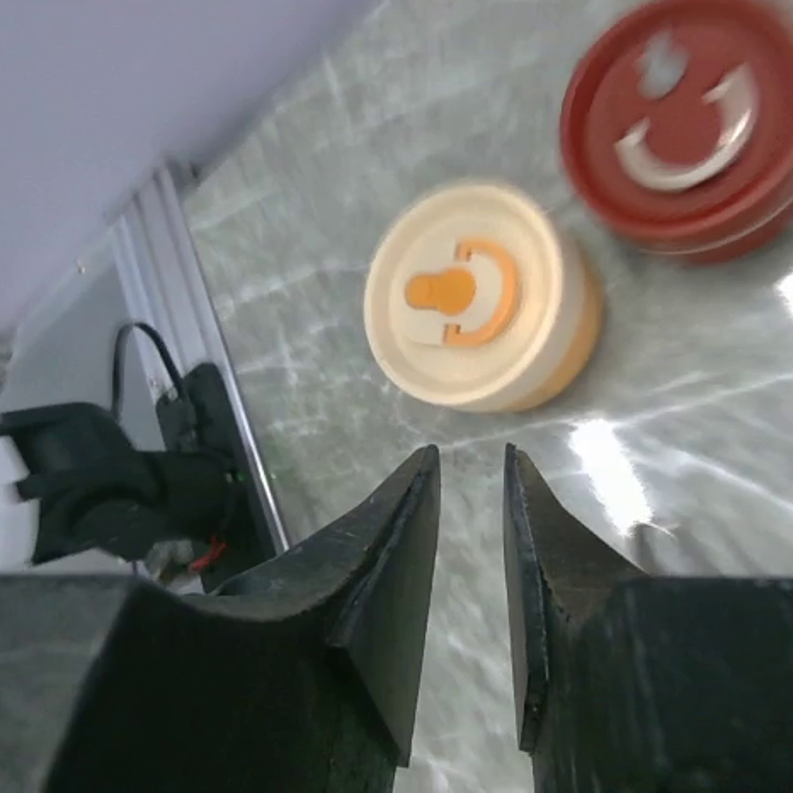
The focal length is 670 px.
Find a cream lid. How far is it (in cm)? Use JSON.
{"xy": [467, 273], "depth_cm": 33.6}
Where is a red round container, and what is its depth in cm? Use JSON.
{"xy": [705, 70], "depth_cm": 29.0}
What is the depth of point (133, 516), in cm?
39.8
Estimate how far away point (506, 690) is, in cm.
37.4
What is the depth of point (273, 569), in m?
0.082
